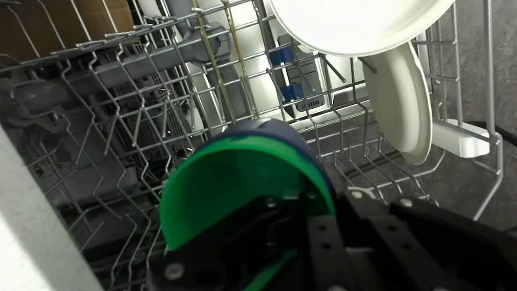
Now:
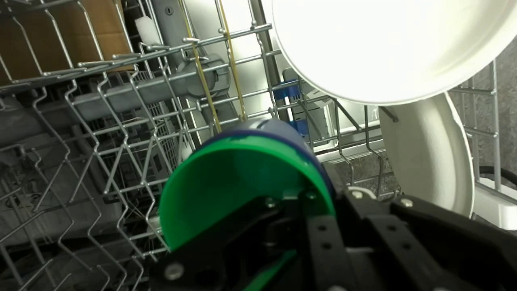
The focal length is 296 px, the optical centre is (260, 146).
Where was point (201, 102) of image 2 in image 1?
[206, 67]
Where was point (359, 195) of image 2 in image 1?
on the gripper
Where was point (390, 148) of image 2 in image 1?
[373, 100]
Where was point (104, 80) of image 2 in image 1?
[121, 50]
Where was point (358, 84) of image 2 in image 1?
[340, 40]
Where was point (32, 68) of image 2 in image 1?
[55, 42]
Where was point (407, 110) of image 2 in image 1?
[382, 62]
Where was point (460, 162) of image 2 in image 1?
[422, 100]
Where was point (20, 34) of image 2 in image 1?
[42, 12]
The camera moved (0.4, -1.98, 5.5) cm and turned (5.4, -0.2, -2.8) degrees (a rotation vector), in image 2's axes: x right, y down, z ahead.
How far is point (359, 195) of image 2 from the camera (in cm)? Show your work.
Same point in image 1: it moves with the camera, so can't triangulate
Depth ~ 12.7 cm
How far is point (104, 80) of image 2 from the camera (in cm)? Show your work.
Same point in image 1: (121, 50)
Lens distortion: small
Corrected for the turn = (121, 50) rotated by (-5.4, 0.2, 2.8) degrees = (130, 74)
Shift in x = 130 - 104 = 26 px
Pixels from centre = 130 - 260 = -130 px
Depth = (focal length * move right - pixels from centre * move ahead) / shift = (296 * 0.4 - (-130) * 5.5) / 26 = (118.4 - (-715)) / 26 = 833.4 / 26 = 32.1 cm
